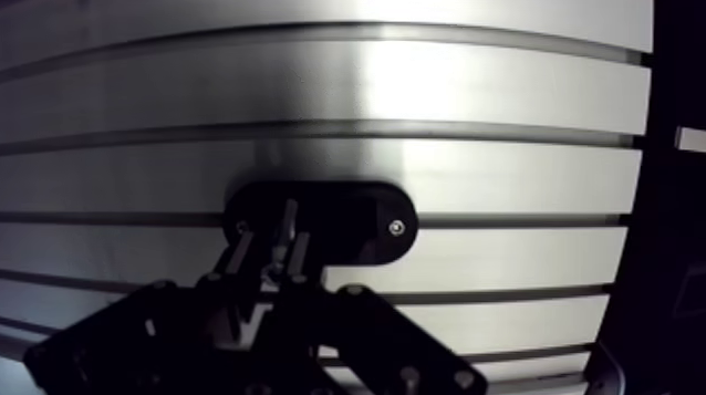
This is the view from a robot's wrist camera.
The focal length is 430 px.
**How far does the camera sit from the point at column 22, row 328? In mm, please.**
270 millimetres

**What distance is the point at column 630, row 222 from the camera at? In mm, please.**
230 millimetres

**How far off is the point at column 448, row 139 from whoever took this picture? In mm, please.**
215 millimetres

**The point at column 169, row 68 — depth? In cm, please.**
20.3 centimetres

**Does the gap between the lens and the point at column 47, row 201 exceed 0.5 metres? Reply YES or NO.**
NO

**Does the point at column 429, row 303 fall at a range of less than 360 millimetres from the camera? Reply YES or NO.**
YES

